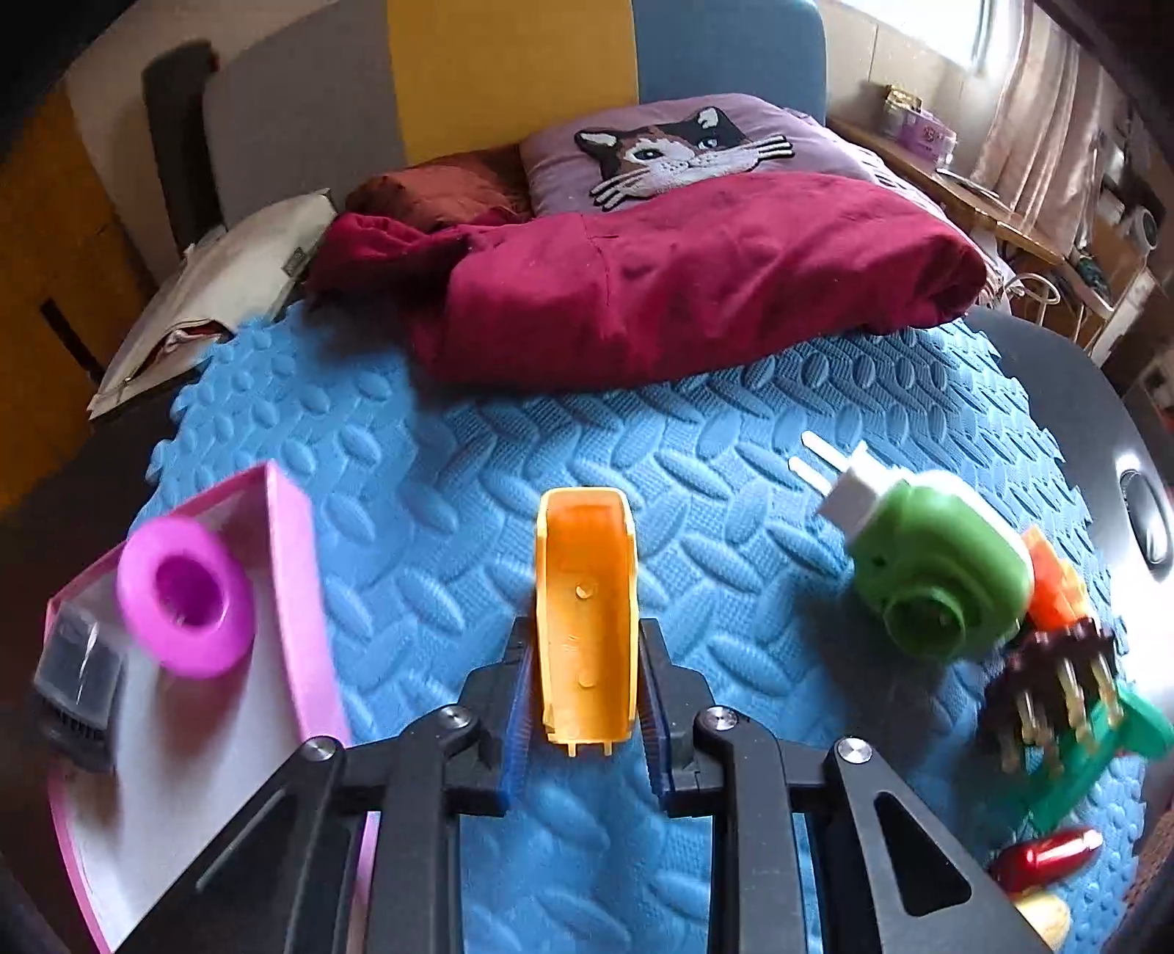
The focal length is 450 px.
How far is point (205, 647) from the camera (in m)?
0.102
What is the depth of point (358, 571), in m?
0.142
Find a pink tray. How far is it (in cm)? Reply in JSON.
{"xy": [293, 558], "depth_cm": 12.0}
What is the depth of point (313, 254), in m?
0.405
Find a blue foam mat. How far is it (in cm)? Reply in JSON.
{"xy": [659, 455], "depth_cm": 16.1}
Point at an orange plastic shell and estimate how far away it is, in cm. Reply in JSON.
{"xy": [585, 608], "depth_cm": 11.0}
